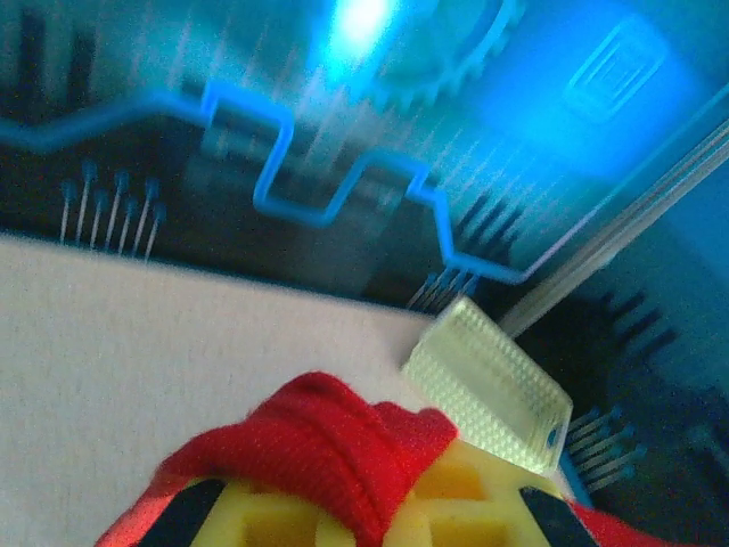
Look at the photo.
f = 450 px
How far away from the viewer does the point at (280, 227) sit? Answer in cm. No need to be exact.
69 cm.
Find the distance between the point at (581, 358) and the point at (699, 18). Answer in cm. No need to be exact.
Looks like 59 cm.
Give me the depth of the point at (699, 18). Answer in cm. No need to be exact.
That's 59 cm.
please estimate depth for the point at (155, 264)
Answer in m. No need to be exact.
Roughly 0.68 m from the viewpoint.
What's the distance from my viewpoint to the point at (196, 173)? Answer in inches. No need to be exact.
Depth: 23 in.
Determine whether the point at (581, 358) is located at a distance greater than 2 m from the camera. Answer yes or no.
No.
